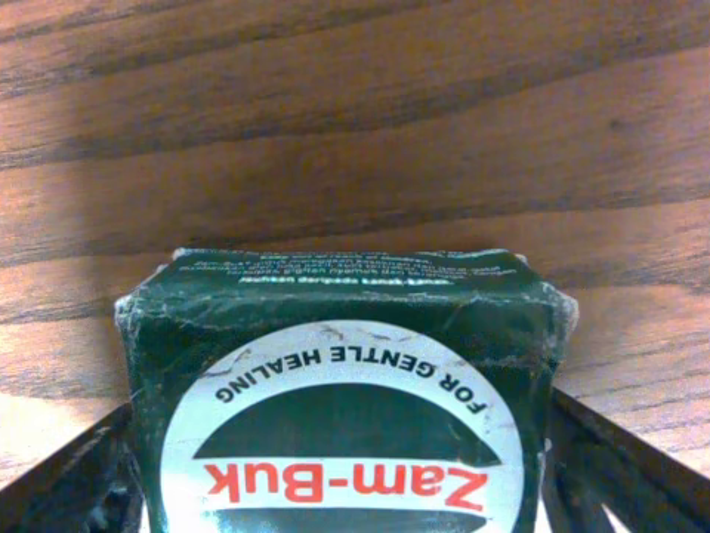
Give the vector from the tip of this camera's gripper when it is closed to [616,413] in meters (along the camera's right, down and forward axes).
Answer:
(0.060, -0.004, 0.007)

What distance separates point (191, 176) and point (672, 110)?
0.09 m

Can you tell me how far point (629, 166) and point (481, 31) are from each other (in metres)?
0.04

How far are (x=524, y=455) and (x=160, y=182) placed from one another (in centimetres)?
7.5

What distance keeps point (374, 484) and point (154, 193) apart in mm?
62

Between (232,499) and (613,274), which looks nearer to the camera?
(232,499)

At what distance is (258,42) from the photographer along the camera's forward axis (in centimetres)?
7.9

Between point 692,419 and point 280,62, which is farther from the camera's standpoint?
point 692,419

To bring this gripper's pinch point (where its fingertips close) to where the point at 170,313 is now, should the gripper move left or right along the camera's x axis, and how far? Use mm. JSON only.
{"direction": "left", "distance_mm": 20}

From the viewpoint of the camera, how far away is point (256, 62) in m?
0.08

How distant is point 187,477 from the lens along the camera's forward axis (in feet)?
0.24

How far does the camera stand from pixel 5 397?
0.10 m

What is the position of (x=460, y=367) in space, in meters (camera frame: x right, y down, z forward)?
(0.015, 0.014, 0.069)

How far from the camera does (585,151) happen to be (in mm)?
87

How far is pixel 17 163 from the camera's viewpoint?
0.08 metres

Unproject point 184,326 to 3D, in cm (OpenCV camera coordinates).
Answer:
(-2.4, 0.8, 6.6)

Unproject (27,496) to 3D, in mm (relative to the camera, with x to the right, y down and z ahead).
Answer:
(-43, 30, 59)

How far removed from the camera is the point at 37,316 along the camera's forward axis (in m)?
0.09

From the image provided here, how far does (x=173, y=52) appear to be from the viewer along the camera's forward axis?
7.9 centimetres

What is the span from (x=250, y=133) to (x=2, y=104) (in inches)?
1.74

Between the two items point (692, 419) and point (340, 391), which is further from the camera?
point (692, 419)

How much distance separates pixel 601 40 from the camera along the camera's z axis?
0.268ft

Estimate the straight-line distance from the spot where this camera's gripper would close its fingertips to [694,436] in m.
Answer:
0.08

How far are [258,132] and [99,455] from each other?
5.8 cm
